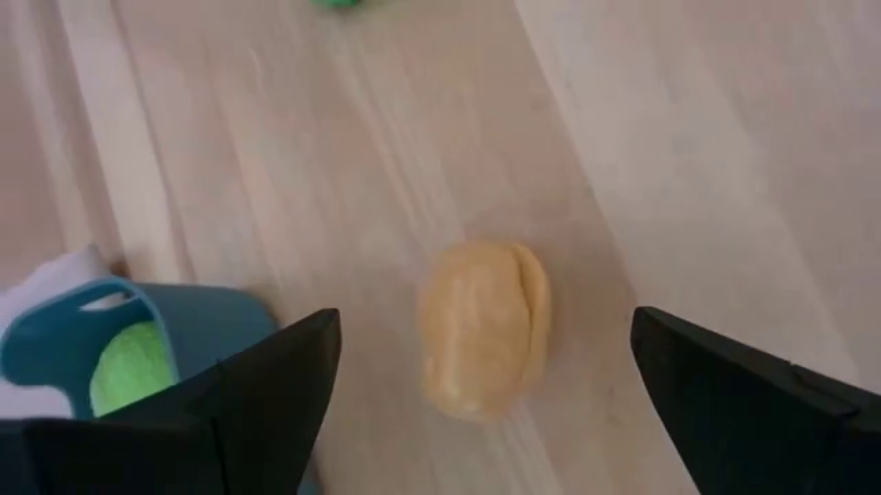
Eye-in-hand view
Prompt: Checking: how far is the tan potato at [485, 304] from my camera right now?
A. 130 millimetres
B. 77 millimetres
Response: A

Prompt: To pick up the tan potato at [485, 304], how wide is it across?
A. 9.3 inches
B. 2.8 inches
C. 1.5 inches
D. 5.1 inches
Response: C

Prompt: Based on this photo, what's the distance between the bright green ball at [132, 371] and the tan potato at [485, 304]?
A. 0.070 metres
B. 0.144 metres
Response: B

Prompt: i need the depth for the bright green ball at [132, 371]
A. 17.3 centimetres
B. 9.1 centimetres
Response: A

